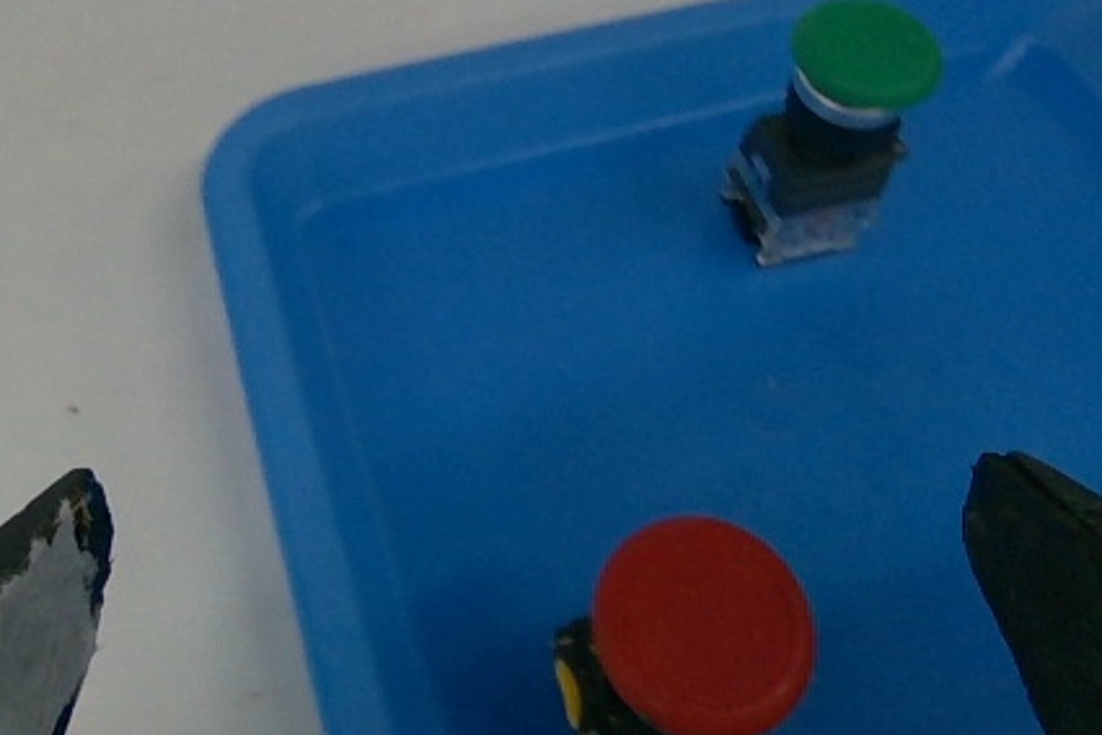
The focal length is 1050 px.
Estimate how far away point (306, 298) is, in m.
0.30
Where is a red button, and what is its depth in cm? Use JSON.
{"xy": [707, 632], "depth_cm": 17.9}
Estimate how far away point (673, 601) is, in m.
0.18
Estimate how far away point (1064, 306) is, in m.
0.31
